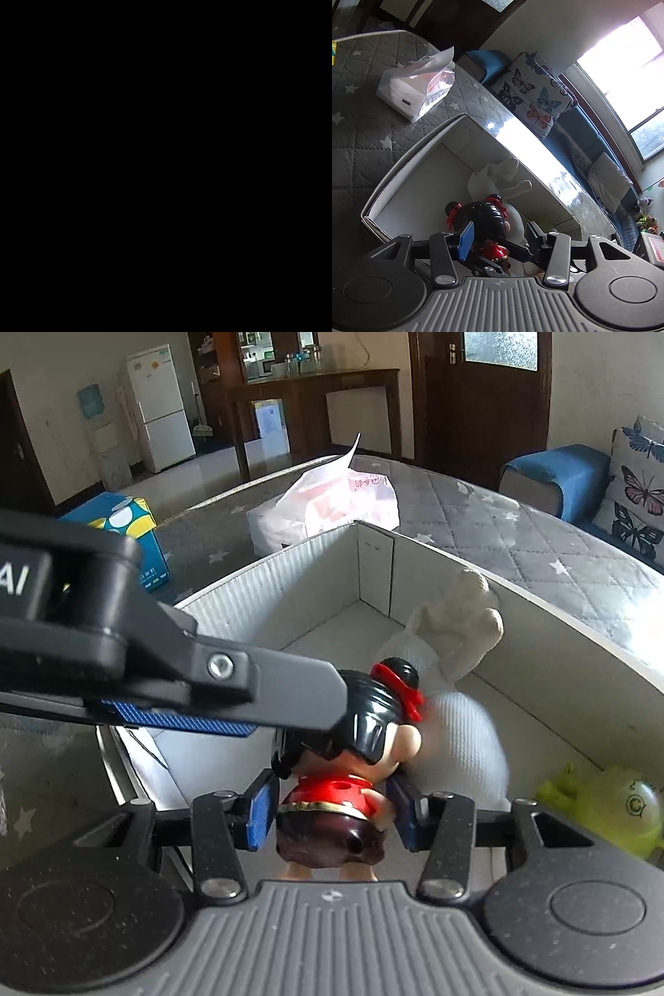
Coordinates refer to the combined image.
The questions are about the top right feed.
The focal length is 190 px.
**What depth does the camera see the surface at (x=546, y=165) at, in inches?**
19.8

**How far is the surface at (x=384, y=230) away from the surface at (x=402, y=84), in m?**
0.194

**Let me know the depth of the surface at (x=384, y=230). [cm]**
16.1

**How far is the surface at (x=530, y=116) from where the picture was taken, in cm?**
146.8

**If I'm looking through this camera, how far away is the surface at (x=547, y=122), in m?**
1.511

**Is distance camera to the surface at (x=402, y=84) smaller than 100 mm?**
no

